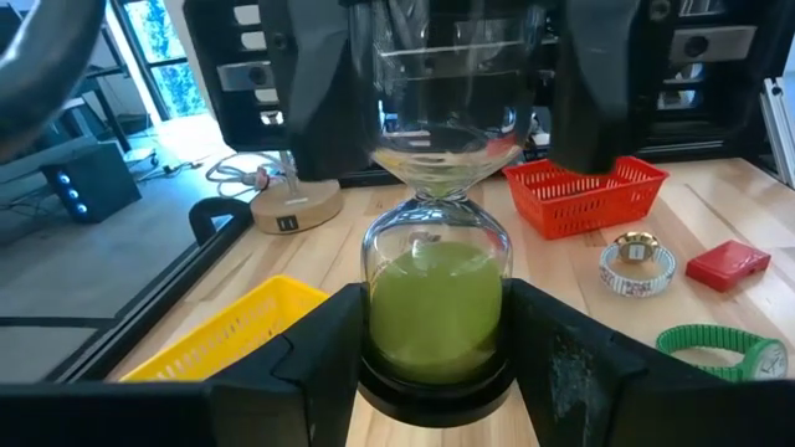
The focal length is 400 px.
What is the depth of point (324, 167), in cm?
8.0
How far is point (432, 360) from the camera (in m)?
0.090
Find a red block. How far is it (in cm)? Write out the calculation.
Pixel: (733, 261)
Endpoints: (697, 280), (758, 251)
Apparent span = √((758 - 697)² + (280 - 251)²) = 68 px
Real span ≈ 6.2 cm
Depth = focal length · real span / apparent span = 400 · 6.2 / 68 = 36.5 cm
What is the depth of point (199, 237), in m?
0.640
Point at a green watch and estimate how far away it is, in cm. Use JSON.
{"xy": [763, 364], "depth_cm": 25.0}
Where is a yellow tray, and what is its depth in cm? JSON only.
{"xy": [282, 299], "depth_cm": 38.2}
